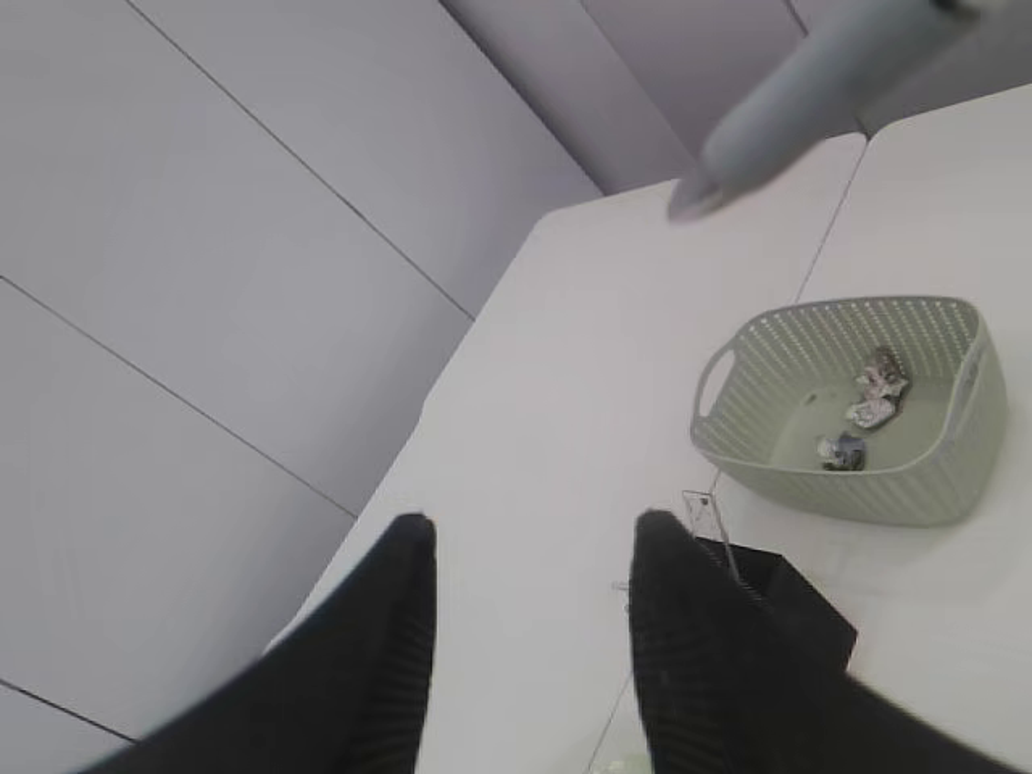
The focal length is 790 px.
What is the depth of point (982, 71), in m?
0.95
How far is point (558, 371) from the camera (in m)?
1.02
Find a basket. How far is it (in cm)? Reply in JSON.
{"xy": [790, 387], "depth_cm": 71.4}
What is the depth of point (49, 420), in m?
1.00
